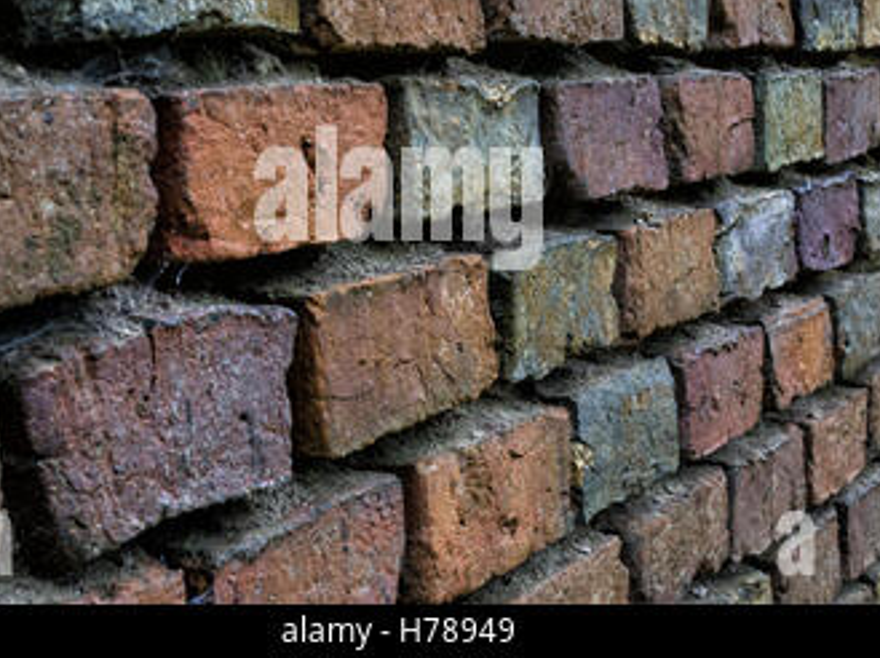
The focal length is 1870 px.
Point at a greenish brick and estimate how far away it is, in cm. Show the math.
Pixel: (619, 426)
Opposite edges: (613, 359), (624, 498)
Apparent size = sqrt((624 - 613)**2 + (498 - 359)**2) = 139 px
Actual size ~ 6.9 cm
Distance = focal length * actual size / apparent size = 1870 * 6.9 / 139 = 92.8 cm
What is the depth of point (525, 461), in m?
0.846
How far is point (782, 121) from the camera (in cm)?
109.5
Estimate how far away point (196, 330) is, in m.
0.698
